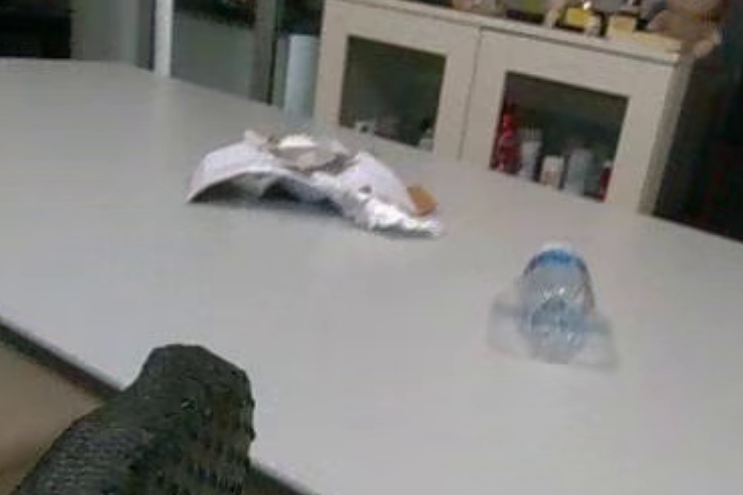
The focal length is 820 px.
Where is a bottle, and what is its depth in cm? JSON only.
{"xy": [558, 302], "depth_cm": 56.8}
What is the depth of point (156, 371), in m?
0.091
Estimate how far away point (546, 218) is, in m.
0.879
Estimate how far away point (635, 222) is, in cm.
92.8
